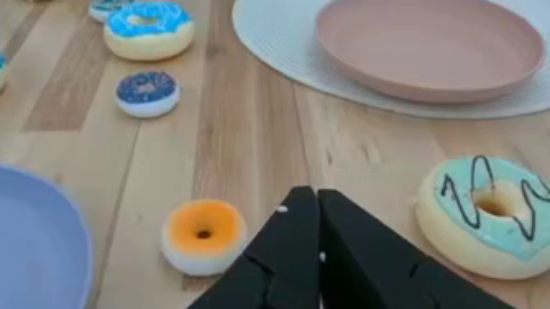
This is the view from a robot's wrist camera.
Q1. To blur out the pink plate @ (424, 41) for privacy, which half of the image should I blur, right or left?
A1. right

Q2. Would pushing the orange donut @ (206, 234) toward the gripper mean moving it rightward in the camera's view?
A2. yes

